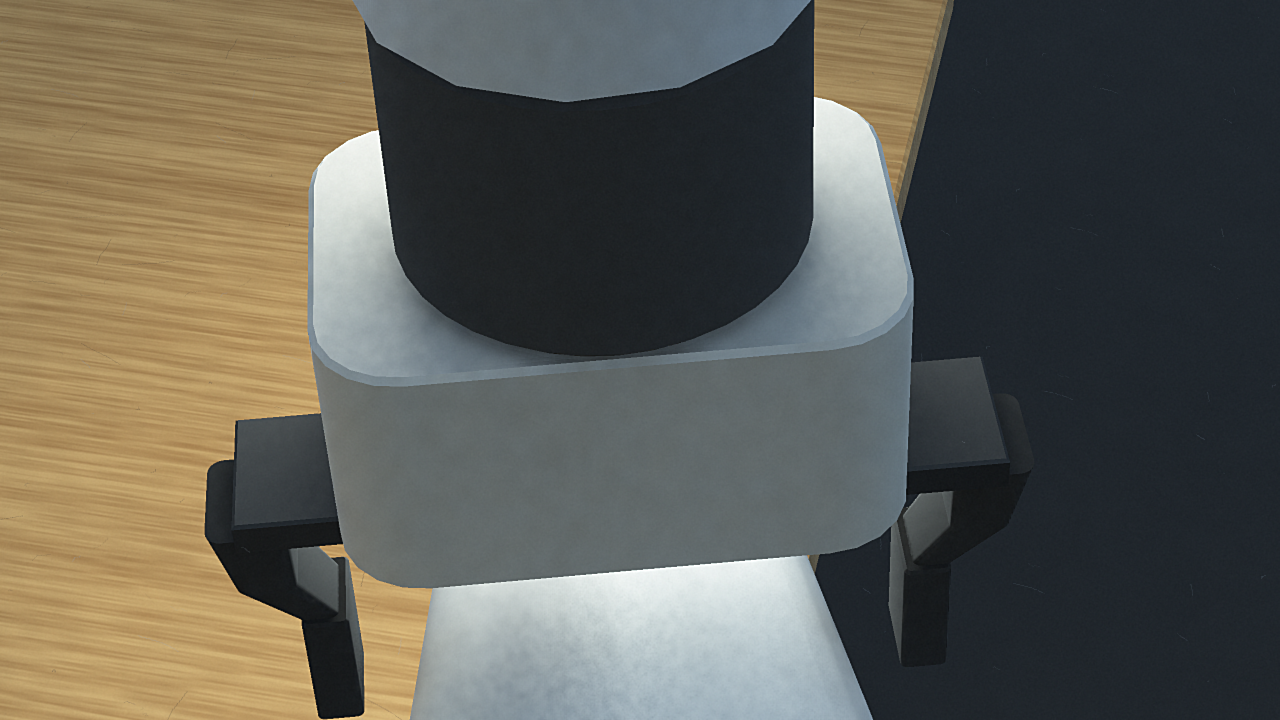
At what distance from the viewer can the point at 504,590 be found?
44.0 cm

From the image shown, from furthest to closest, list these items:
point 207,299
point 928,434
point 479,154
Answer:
point 207,299
point 928,434
point 479,154

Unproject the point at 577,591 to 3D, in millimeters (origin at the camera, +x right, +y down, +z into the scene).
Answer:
(-10, 36, 432)

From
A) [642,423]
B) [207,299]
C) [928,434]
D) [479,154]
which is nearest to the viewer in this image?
[479,154]

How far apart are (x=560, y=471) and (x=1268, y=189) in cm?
233.9

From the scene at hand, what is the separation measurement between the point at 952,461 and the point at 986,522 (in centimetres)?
1.9

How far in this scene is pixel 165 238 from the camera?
1.150 m

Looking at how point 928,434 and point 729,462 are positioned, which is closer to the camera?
point 729,462

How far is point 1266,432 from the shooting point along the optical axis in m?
2.345

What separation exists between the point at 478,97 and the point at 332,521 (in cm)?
9.2

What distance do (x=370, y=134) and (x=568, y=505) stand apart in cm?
6.5

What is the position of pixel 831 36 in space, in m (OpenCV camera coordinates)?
(0.089, -0.151, 1.278)

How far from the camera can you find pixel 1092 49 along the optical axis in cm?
282.8

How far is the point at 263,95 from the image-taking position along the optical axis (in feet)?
4.056

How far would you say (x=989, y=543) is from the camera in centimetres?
223.2

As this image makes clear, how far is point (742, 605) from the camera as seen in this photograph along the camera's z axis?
432 mm

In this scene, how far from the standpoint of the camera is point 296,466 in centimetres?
41.6

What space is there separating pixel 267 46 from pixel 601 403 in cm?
92.4

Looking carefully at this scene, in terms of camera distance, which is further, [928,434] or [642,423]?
[928,434]

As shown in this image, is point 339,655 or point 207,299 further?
point 207,299

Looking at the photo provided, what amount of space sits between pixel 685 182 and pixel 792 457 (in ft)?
0.172

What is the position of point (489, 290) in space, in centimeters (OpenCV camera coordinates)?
(-2.0, -0.9, 36.2)

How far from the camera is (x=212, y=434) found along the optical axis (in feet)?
3.443
